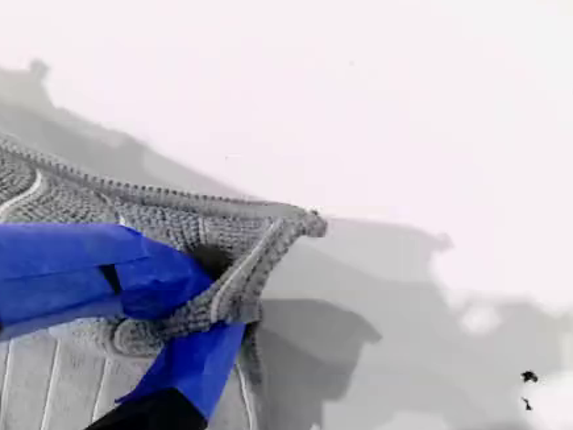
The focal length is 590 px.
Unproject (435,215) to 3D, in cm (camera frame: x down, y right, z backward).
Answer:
(0.0, 4.1, -16.6)

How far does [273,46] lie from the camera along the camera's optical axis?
187 mm

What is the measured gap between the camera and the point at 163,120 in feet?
0.687

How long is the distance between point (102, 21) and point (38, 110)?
0.150ft

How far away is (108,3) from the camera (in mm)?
219

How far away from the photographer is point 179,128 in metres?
0.206

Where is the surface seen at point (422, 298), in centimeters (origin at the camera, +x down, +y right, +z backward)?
(2.4, 3.9, -17.0)

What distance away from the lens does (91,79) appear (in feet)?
0.736

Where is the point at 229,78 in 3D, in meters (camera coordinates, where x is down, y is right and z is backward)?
(-0.044, -0.018, -0.196)

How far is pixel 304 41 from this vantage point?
182 mm

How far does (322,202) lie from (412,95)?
41 millimetres

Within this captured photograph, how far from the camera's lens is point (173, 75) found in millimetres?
206

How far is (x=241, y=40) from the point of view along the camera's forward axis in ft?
0.632

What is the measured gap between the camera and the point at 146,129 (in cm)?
21.3
